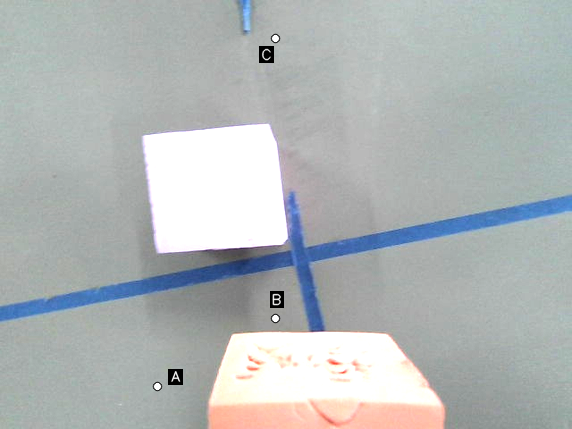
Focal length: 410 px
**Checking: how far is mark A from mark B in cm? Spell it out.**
nine centimetres

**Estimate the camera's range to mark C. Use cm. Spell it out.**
twenty-six centimetres

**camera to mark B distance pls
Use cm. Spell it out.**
twenty-six centimetres

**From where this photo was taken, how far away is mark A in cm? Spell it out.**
twenty-six centimetres

